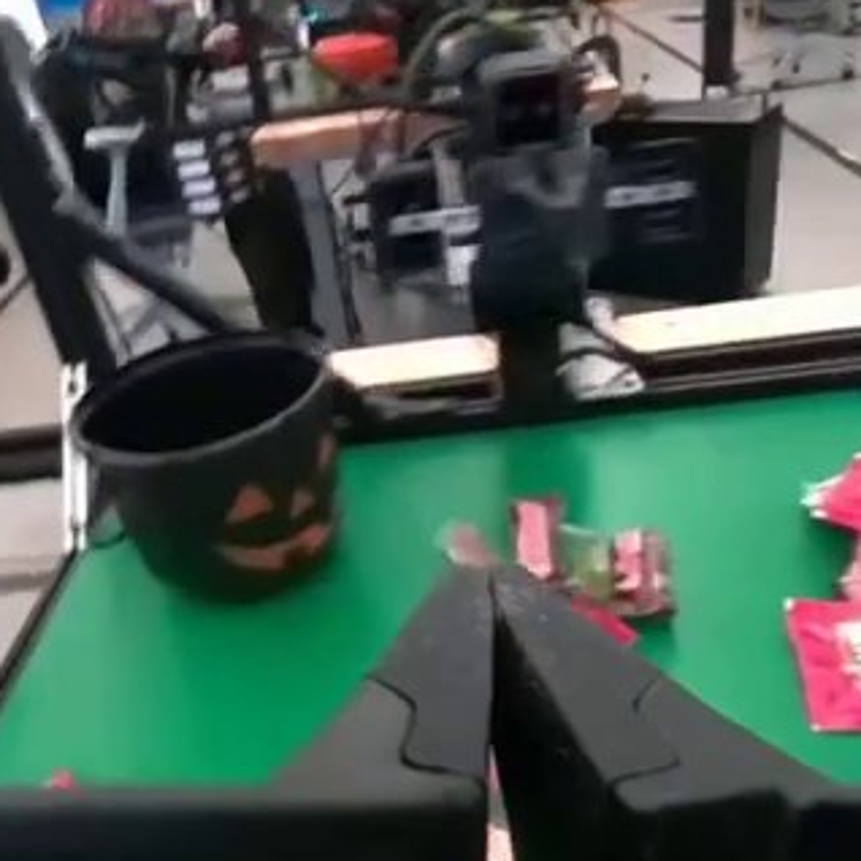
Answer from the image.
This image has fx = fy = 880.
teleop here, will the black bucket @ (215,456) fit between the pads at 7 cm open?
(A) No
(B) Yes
(A)
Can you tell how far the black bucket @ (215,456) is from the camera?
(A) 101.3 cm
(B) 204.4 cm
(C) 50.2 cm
(C)
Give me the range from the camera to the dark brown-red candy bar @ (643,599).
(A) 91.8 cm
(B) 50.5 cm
(B)
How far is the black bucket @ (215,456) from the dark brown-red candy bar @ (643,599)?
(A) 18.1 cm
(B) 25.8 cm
(B)
